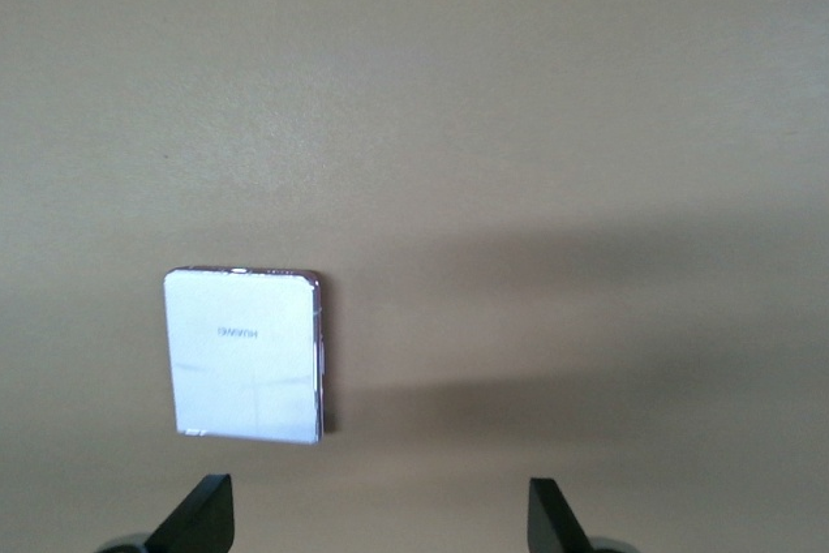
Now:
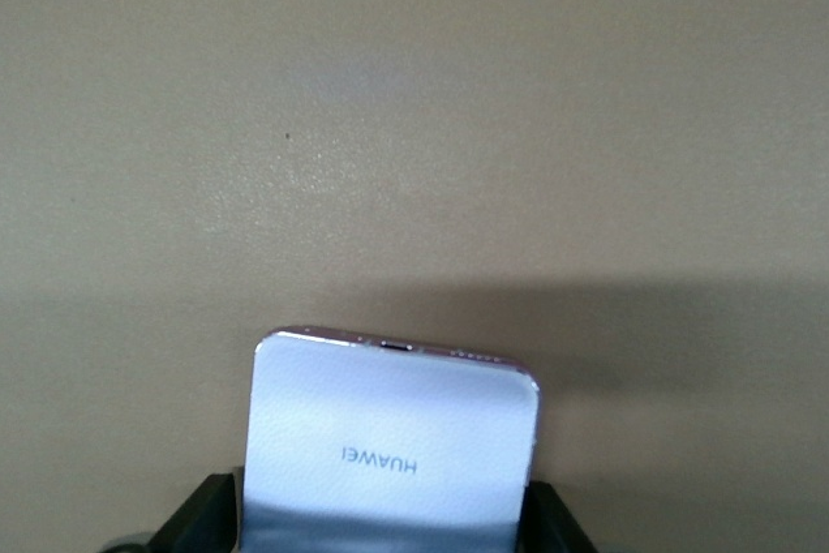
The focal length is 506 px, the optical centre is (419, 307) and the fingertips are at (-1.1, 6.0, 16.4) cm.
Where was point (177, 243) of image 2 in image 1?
[111, 231]
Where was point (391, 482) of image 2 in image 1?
[245, 344]
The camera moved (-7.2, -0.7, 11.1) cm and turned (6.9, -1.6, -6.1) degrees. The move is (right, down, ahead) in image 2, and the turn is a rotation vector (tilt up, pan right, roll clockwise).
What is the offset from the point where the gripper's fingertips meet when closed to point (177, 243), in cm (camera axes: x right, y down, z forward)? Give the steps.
Same point in image 1: (111, 231)
Lens distortion: small, but the point shifts too little to triangulate reliably
Depth ≈ 14.8 cm
Right of the camera = (x - centre x) × depth / focal length = (177 - 419) × 14.8 / 506 = -7.1 cm
Down from the camera = (y - centre y) × depth / focal length = (243 - 307) × 14.8 / 506 = -1.9 cm
Offset = (right, down, depth) - fingertips = (-7.1, -1.9, 14.8) - (-1.1, 6.0, 16.4) = (-6.0, -7.9, -1.6) cm
Would the fingertips close on that exact spot? no
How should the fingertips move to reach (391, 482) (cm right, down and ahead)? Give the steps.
Same point in image 1: (245, 344)
Lens distortion: small
Corrected for the turn = (245, 344) rotated by (-6.9, 1.6, 6.1) degrees = (252, 387)
Disparity in x = 252 - 391 = -139 px
Pixels from centre = 252 - 419 = -167 px
Depth = (focal length × move right - pixels from centre × move ahead) / disparity = (506 × (-7.2) - (-167) × 11.1) / (-139) = (-3643.2 - (-1853.7)) / (-139) = -1789.5 / (-139) = 12.9 cm
Right of the camera = (x - centre x) × depth / focal length = (391 - 419) × 12.9 / 506 = -0.7 cm
Down from the camera = (y - centre y) × depth / focal length = (482 - 307) × 12.9 / 506 = 4.5 cm
Offset = (right, down, depth) - fingertips = (-0.7, 4.5, 12.9) - (-1.1, 6.0, 16.4) = (0.4, -1.5, -3.5) cm
Would the fingertips close on that exact spot? no
